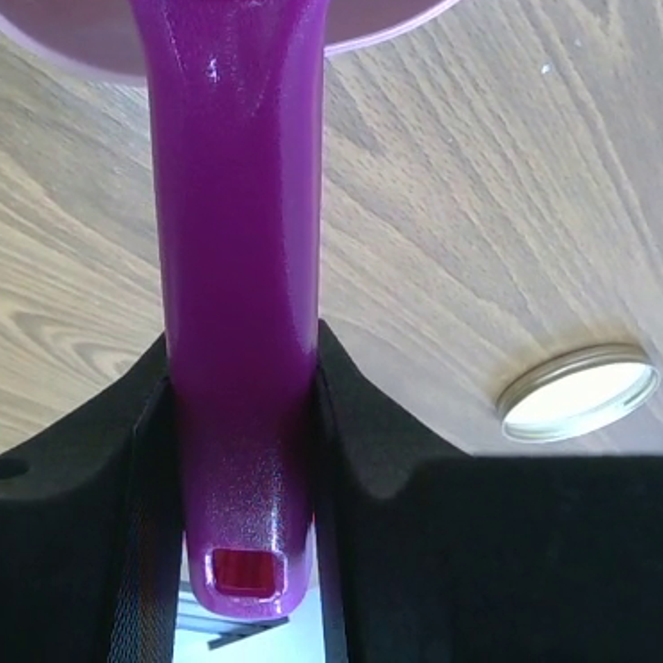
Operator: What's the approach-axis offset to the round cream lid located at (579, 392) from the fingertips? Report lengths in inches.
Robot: ~3.8 inches
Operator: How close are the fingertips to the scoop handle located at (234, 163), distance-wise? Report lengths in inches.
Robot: ~2.5 inches
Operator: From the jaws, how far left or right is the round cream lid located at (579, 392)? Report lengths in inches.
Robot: Right: 6.7 inches
